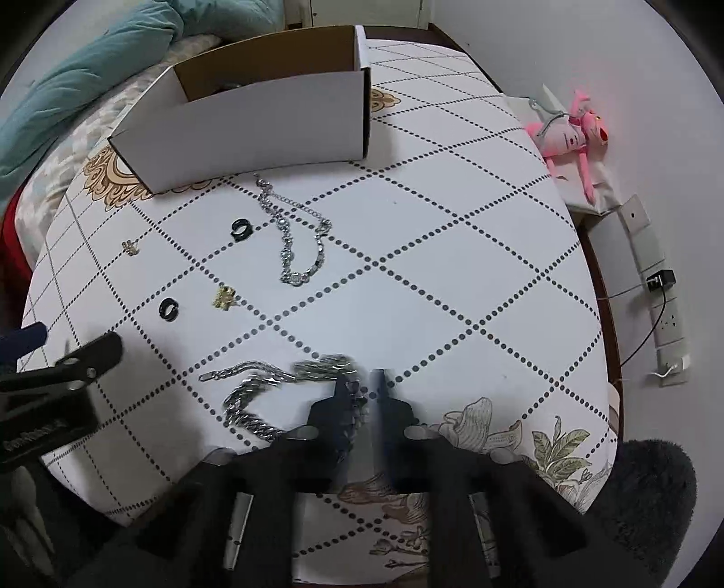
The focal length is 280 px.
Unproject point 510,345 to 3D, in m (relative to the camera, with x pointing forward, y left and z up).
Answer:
(0.134, -0.081, -0.020)

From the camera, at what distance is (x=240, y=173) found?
17.0 cm

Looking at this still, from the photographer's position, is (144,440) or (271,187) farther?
(271,187)

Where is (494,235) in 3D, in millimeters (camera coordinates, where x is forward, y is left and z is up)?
(154, -83, 45)

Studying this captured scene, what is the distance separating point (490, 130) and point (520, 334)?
0.594ft

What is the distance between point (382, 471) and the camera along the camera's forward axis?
0.379 ft

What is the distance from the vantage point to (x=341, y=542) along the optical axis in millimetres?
103

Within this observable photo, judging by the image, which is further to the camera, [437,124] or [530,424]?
[437,124]

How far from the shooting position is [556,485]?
10.7cm

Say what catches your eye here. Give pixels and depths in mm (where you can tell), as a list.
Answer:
- thin silver chain [294, 240]
- power strip [665, 317]
- thick silver chain [239, 399]
- pink plush toy [566, 131]: 445 mm
- white cardboard box [254, 122]: 130 mm

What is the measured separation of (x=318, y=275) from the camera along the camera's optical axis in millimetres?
145

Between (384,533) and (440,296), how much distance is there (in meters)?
0.128

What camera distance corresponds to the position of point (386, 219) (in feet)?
0.513

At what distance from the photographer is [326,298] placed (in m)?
0.141

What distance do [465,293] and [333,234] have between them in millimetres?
80

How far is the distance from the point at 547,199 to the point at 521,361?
12.9cm

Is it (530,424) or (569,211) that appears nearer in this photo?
(530,424)

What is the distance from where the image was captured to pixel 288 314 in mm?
139
